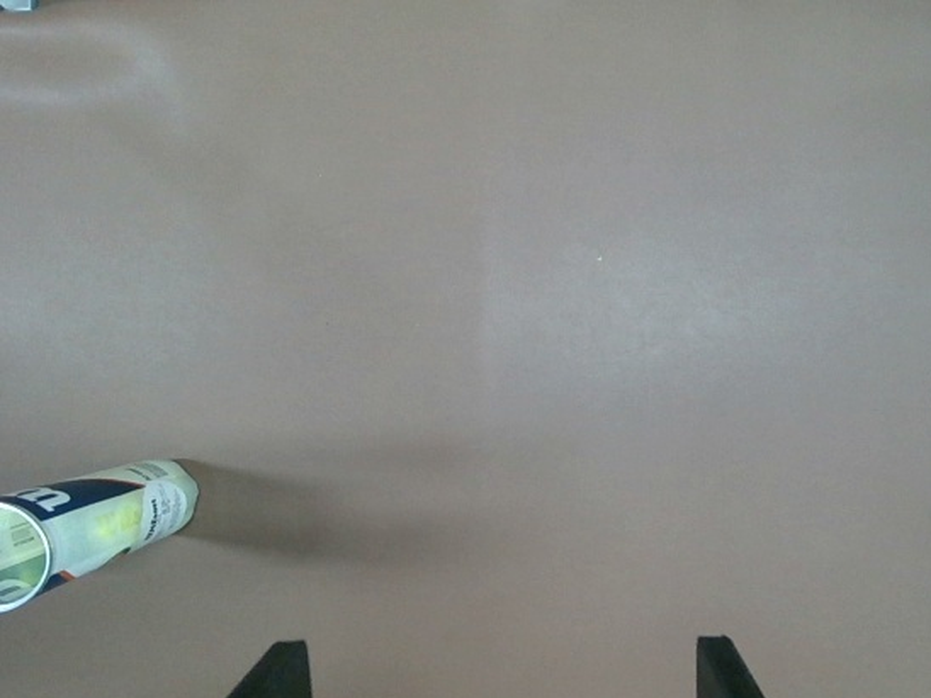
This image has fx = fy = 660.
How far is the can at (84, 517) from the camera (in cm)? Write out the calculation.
Physical span: about 6.8 cm
Edges: (67, 481), (106, 563)
Span in pixels = sqrt((106 - 67)^2 + (563 - 481)^2) = 91 px
Depth = focal length * physical span / span in pixels = 660 * 6.8 / 91 = 49.3 cm
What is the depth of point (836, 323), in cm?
63.3
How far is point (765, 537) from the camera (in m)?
0.648
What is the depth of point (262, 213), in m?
0.613
